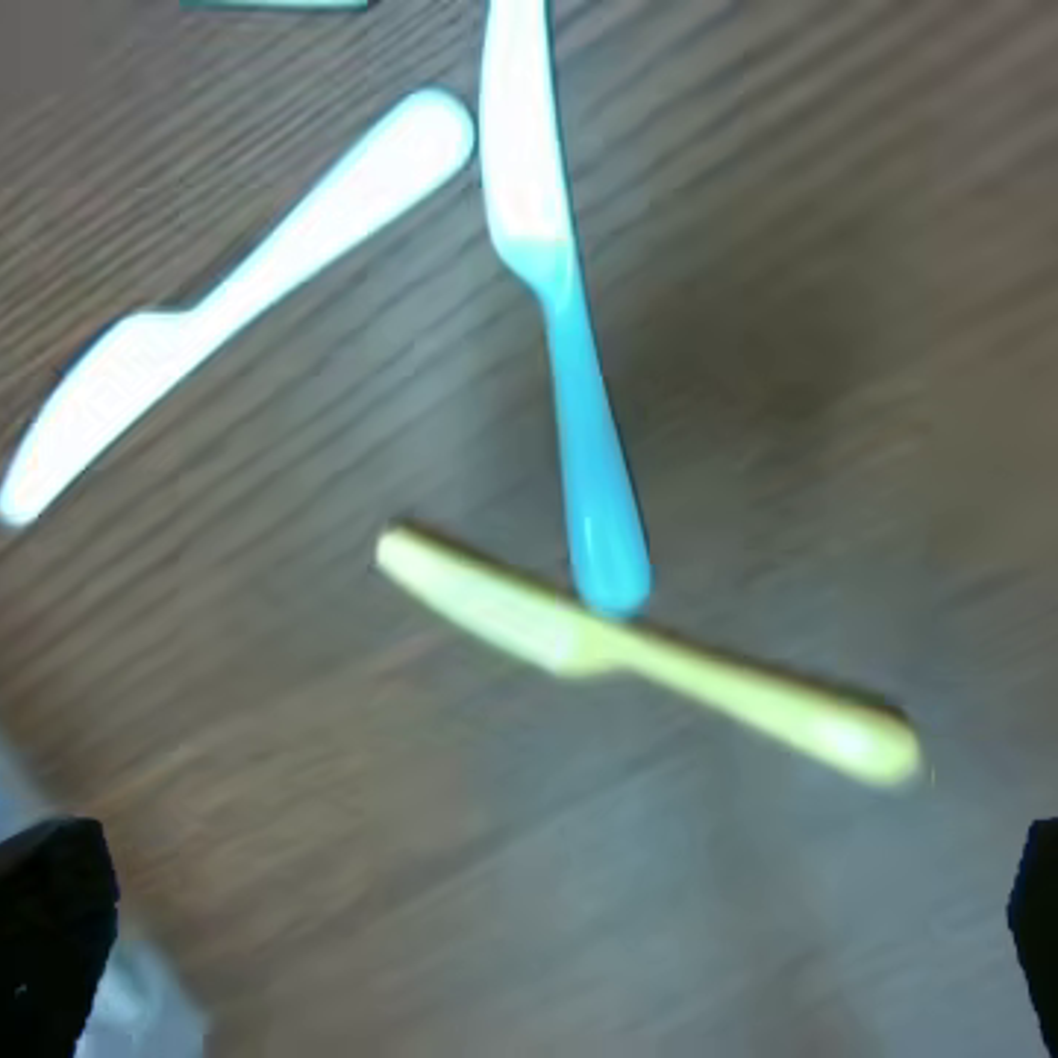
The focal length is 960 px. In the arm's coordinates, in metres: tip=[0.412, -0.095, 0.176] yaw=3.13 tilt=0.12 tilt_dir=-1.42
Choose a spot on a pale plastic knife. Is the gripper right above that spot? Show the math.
Pale plastic knife: at (409, 157)
Where the gripper would land: (563, 449)
Offset right in the image: about -0.042 m
Offset up in the image: about 0.078 m
Image right, in the arm's axes = (cos(yaw), sin(yaw)) = (cos(3.13), sin(3.13)) = (-1.000, 0.012)
Image up, in the arm's axes = (-sin(yaw), cos(yaw)) = (-0.012, -1.000)
Move = offset right * image right + offset up * image up = -0.042 * (-1.000, 0.012) + 0.078 * (-0.012, -1.000) = (0.041, -0.079) m
New position = tip + move = (0.412, -0.095) + (0.041, -0.079) = (0.453, -0.174) m
Distance to move = sqrt(0.041^2 + (-0.079)^2) = 0.089 m
Lined up (within 0.02 m)? 0.089 >= 0.02, so no
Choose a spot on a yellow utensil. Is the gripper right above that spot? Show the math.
Yellow utensil: at (844, 730)
Where the gripper would land: (563, 449)
Offset right in the image: about 0.087 m
Offset up in the image: about -0.086 m
Image right, in the arm's axes = (cos(yaw), sin(yaw)) = (cos(3.13), sin(3.13)) = (-1.000, 0.012)
Image up, in the arm's axes = (-sin(yaw), cos(yaw)) = (-0.012, -1.000)
Move = offset right * image right + offset up * image up = 0.087 * (-1.000, 0.012) + (-0.086) * (-0.012, -1.000) = (-0.086, 0.087) m
New position = tip + move = (0.412, -0.095) + (-0.086, 0.087) = (0.326, -0.008) m
Distance to move = sqrt((-0.086)^2 + 0.087^2) = 0.122 m
Lined up (within 0.02 m)? 0.122 >= 0.02, so no
